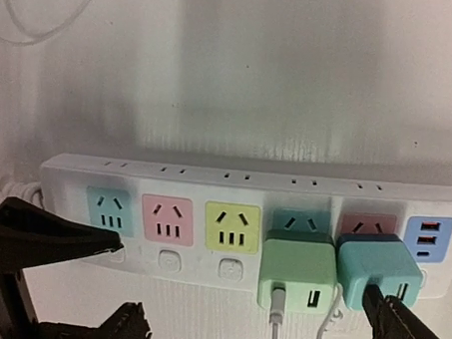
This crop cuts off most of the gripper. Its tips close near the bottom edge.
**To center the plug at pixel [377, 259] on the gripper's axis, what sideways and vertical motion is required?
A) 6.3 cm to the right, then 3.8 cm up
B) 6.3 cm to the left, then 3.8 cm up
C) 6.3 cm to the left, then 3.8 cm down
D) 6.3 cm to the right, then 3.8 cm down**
D)

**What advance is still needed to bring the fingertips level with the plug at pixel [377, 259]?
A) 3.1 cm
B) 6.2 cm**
B)

